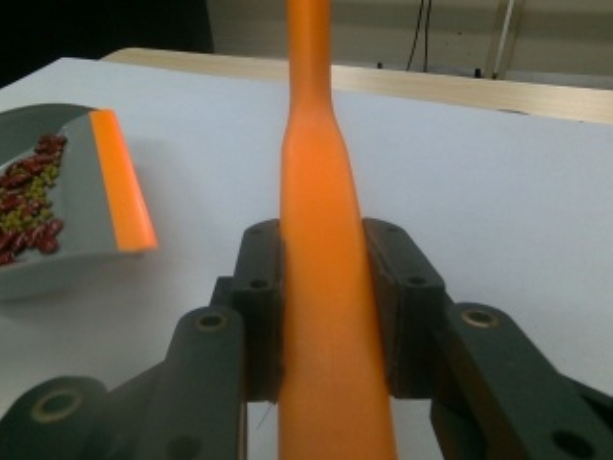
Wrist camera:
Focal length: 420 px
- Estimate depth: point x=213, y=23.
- ~149.8 cm
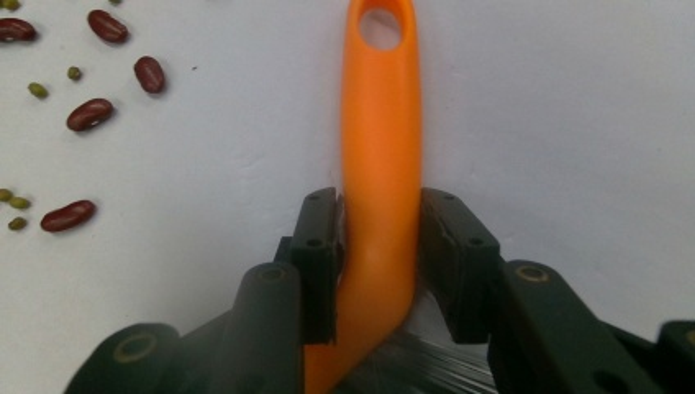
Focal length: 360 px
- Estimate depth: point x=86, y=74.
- ~12.7 cm
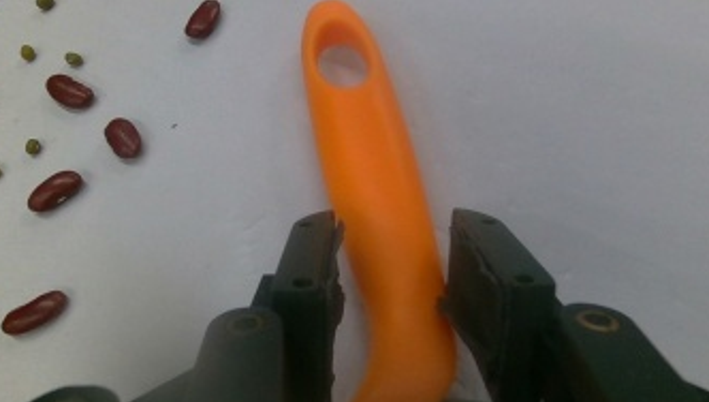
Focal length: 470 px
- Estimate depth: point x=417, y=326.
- ~8.8 cm
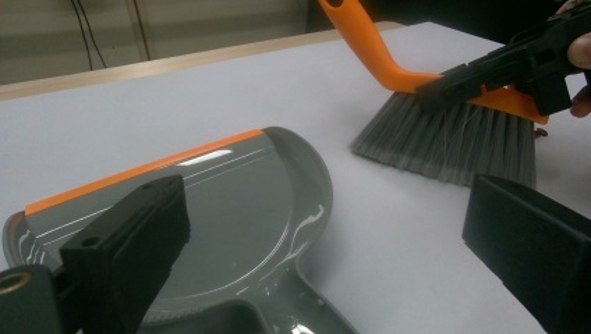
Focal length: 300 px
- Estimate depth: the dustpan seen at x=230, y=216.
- ~20.1 cm
